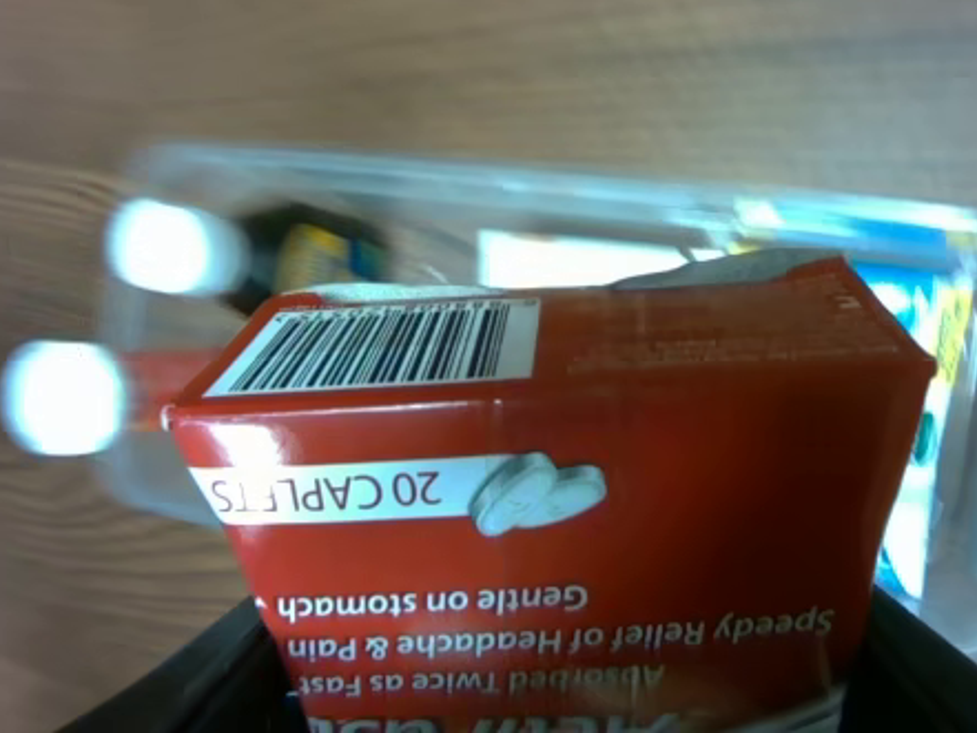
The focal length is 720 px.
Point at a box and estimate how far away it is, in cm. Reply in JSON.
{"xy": [552, 486], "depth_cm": 6.0}
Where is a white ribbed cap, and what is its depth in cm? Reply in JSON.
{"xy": [178, 249], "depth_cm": 23.3}
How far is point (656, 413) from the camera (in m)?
0.06
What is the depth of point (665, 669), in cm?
6.9
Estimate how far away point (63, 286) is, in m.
0.40
